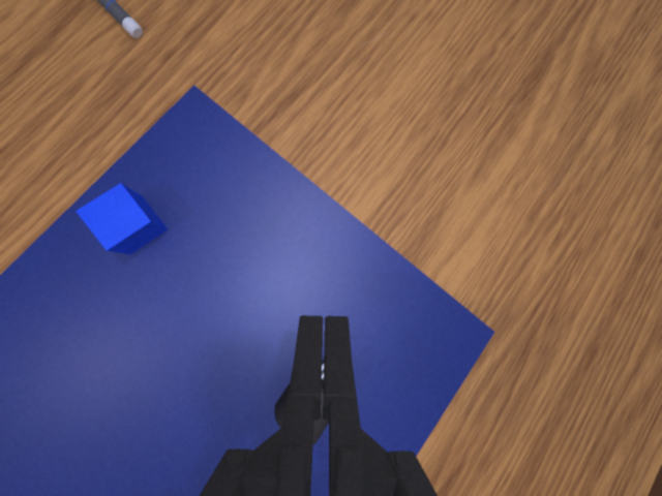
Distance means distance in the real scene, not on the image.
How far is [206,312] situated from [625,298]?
1.014ft

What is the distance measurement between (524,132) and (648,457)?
0.258 meters

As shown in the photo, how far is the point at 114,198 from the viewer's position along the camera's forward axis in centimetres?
16.7

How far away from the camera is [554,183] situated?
24.3cm

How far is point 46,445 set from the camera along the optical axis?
0.173 meters

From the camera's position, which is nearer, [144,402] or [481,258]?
[144,402]

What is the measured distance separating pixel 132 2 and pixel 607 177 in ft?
1.222

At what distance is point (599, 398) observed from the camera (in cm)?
22.9

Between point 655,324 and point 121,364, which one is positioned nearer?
point 121,364

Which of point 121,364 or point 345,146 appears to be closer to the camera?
point 121,364

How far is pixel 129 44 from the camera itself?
20.4 centimetres

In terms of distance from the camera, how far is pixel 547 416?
0.221 meters

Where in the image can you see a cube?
(122,220)

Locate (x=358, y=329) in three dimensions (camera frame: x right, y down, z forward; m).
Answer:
(0.018, 0.054, 0.207)

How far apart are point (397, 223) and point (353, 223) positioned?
0.032m

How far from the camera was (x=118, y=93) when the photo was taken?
0.653 feet

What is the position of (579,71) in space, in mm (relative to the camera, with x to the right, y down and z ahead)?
(206, -146, 258)

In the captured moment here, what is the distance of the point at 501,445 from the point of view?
214mm
